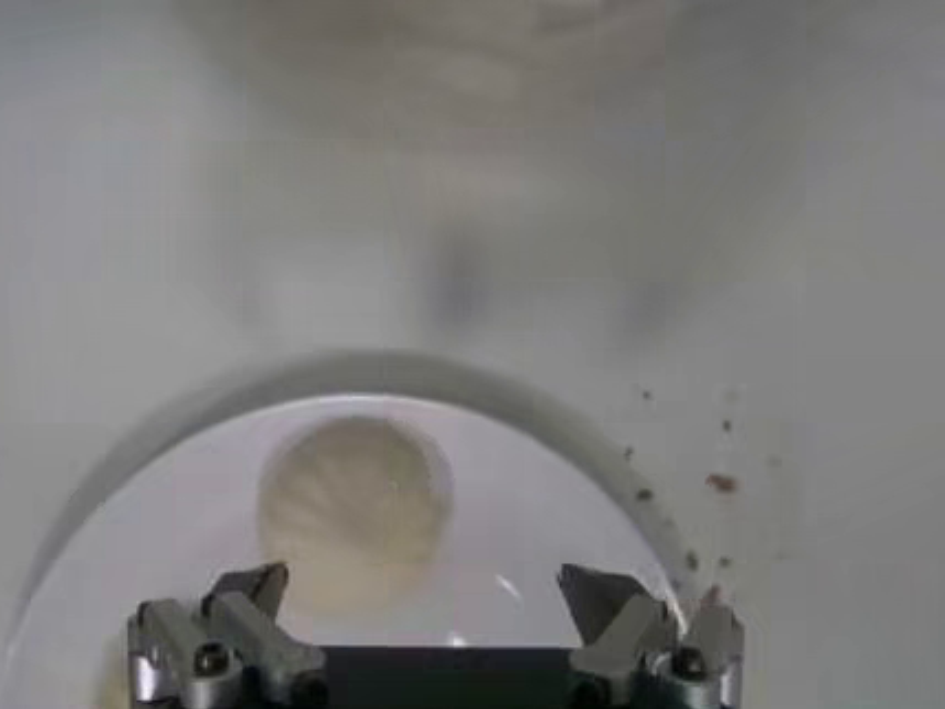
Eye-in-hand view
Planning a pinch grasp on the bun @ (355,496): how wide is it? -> For the bun @ (355,496), the width is 0.087 m.
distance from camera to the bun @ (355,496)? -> The z-distance from the camera to the bun @ (355,496) is 0.331 m.
